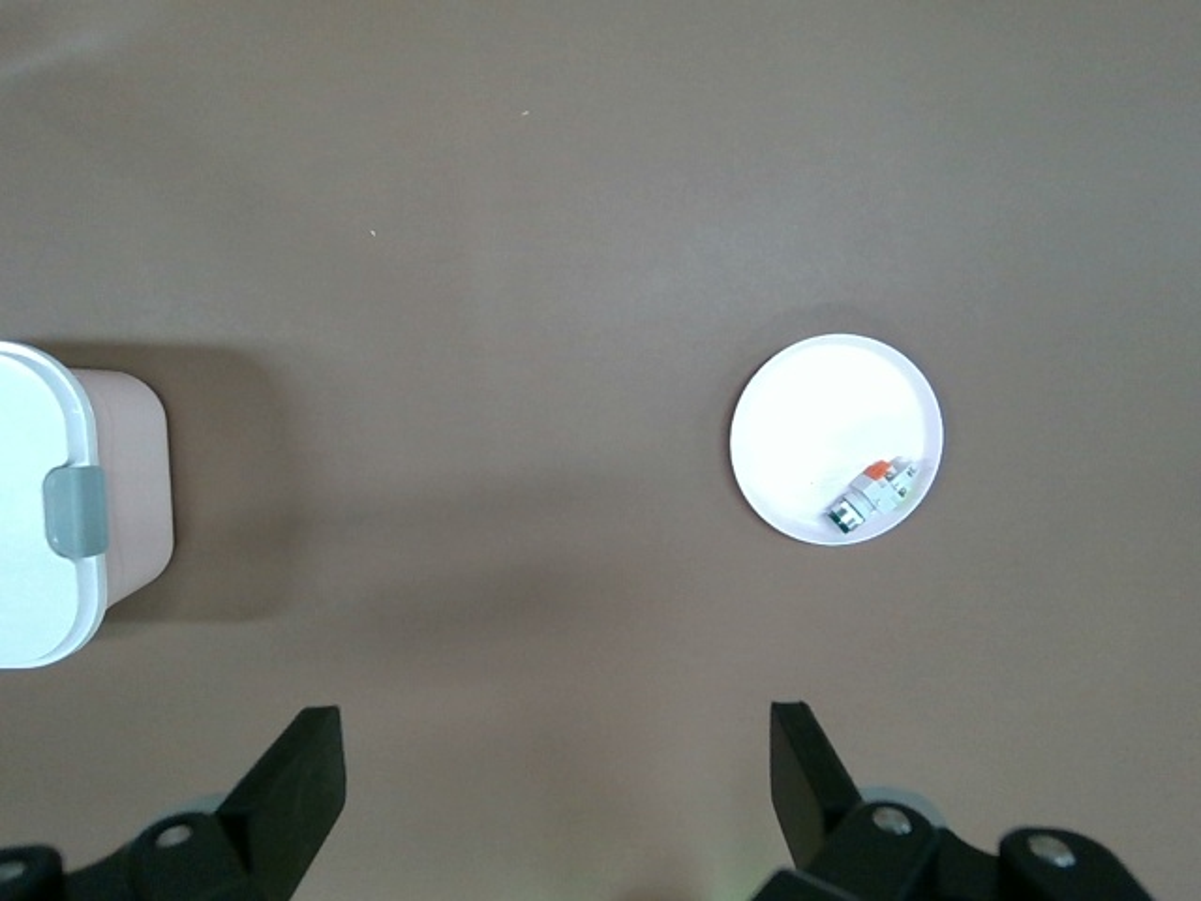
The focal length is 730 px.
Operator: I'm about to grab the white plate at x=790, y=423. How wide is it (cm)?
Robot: Best guess: 18.7 centimeters.
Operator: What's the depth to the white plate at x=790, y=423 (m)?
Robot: The depth is 0.641 meters.
